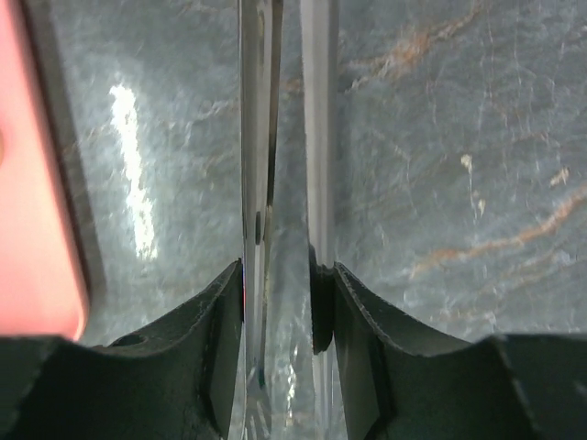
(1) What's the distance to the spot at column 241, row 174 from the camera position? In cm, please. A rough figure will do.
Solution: 16 cm
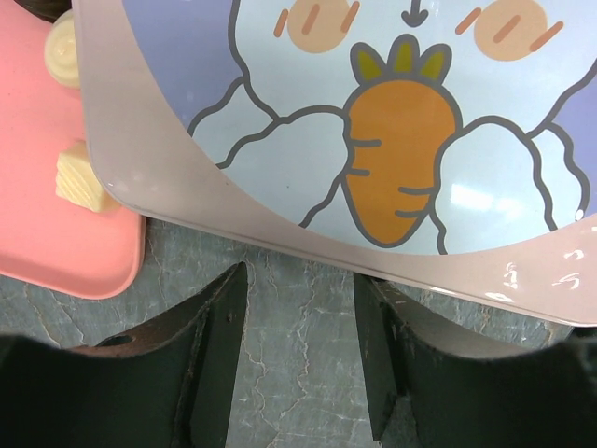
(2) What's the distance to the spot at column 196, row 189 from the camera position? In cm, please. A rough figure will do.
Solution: 10 cm
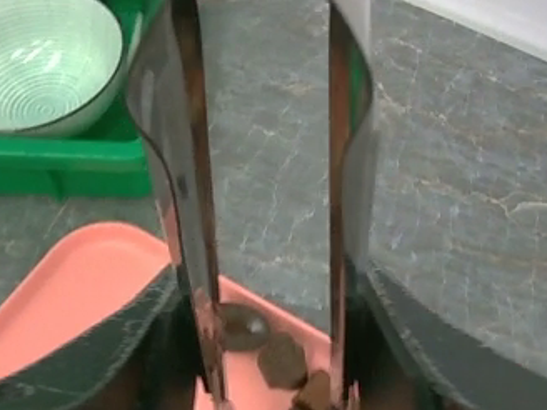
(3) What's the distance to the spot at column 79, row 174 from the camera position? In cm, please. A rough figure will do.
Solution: 35 cm
